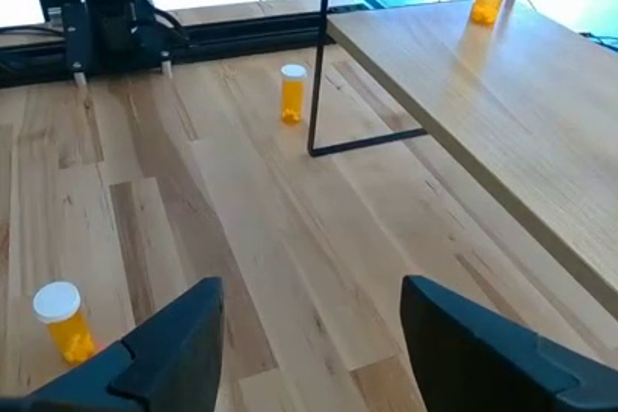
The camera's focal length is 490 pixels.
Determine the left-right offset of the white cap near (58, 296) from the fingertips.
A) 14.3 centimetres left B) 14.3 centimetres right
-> A)
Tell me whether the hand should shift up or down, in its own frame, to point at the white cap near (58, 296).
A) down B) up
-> A)
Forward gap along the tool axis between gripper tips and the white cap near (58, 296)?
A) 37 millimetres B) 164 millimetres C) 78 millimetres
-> B)
